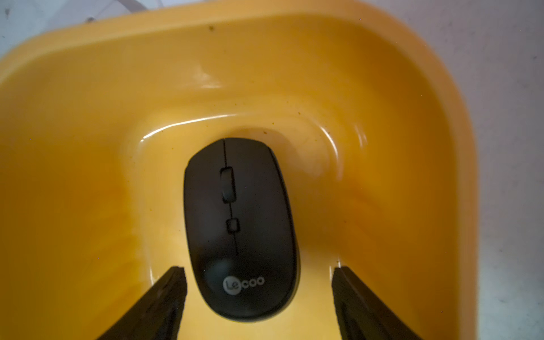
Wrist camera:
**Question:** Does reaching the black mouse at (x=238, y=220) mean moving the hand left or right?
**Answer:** Left

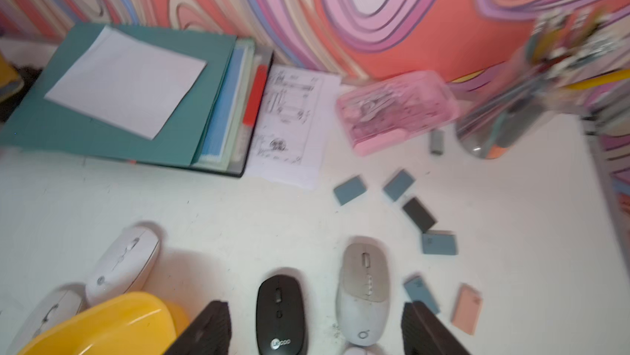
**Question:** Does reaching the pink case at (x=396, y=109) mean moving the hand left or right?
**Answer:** Right

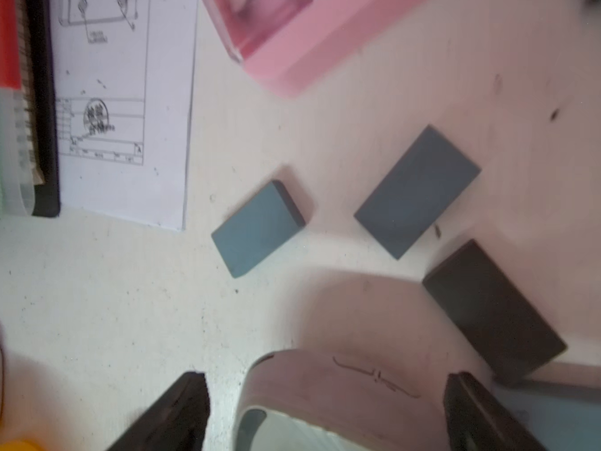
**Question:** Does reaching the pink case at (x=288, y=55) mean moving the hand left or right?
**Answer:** Left

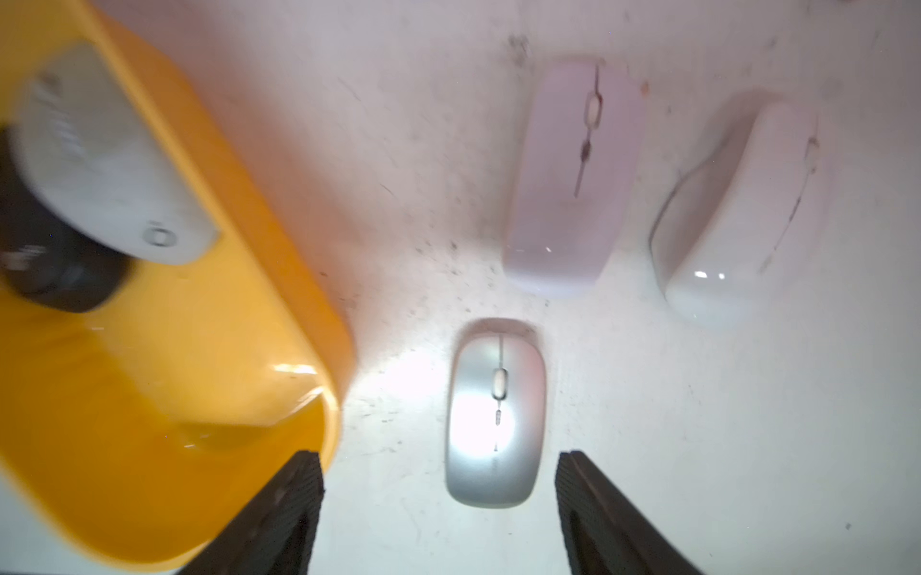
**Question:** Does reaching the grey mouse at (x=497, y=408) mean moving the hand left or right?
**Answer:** Right

